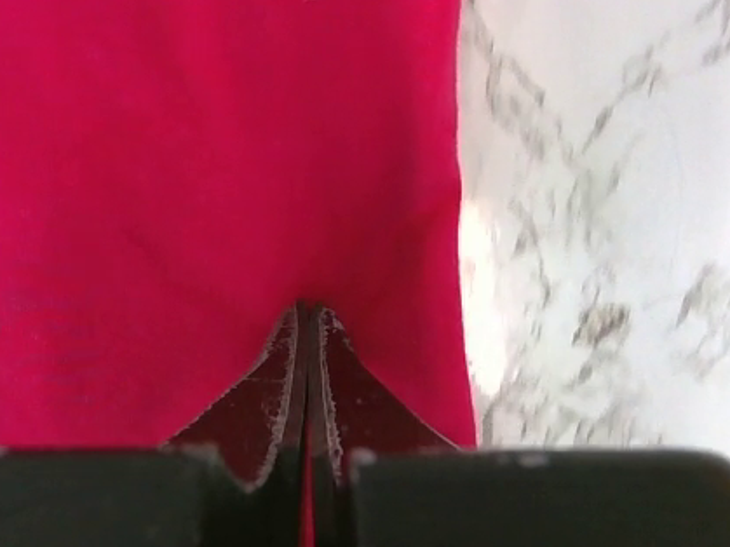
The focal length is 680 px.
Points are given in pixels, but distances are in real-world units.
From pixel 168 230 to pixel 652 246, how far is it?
107 mm

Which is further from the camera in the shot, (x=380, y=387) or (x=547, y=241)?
(x=547, y=241)

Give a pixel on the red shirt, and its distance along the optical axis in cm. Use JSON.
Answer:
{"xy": [115, 72], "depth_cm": 14.0}

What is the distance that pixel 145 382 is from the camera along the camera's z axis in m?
0.154

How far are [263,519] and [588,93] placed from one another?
5.00 inches

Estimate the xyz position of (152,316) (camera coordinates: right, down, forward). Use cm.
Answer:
(-4.8, 1.0, 15.1)

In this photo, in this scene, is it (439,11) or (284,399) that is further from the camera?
(439,11)

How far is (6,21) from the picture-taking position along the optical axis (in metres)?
0.137

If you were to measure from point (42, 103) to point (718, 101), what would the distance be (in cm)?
14.6

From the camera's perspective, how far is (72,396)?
0.154 meters

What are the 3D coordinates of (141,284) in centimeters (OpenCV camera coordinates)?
(-5.0, 0.3, 14.9)

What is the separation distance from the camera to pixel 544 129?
14.9 centimetres

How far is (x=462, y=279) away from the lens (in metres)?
0.155

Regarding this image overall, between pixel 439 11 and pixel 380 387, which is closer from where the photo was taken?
pixel 380 387

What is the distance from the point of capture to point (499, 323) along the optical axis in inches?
6.18

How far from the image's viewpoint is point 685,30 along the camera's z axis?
0.145 metres

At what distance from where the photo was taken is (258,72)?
5.52 inches

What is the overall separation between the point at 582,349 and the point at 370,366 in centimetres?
4.8
